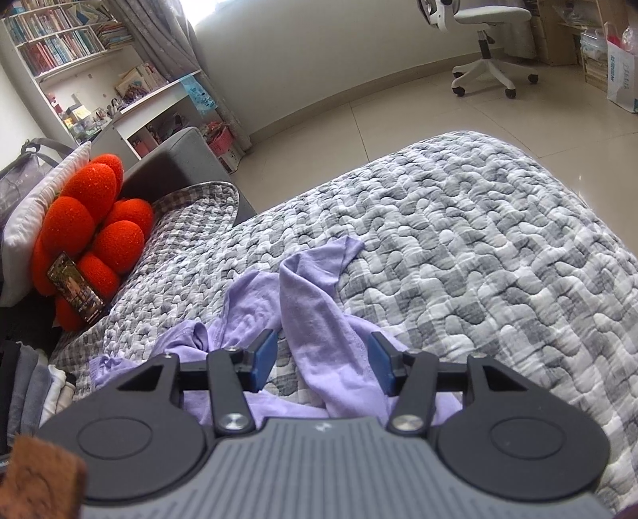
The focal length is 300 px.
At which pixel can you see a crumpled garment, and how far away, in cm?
[319, 304], 19.8 cm

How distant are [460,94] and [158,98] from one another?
1.446 metres

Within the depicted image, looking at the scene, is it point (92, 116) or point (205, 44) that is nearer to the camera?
point (92, 116)

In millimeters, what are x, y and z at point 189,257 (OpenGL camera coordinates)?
(-177, 10, -374)

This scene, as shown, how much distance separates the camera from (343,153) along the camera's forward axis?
1233mm

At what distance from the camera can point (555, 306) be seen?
136 millimetres

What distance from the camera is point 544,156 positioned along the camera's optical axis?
2.269 ft

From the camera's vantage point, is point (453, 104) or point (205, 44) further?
point (205, 44)

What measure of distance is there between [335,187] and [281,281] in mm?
157

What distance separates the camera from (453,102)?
3.802ft

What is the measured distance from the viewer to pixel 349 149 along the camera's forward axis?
4.060 feet

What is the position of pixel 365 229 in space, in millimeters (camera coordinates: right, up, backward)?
(38, 31, -251)

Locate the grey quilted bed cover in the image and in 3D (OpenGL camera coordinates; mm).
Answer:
(479, 240), at (115, 18, -194)

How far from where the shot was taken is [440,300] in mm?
178

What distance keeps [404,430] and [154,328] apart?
323 millimetres

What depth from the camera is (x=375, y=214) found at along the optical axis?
10.18 inches

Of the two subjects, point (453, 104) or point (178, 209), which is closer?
point (178, 209)

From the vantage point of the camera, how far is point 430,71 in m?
1.516

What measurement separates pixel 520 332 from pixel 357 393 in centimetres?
9.9
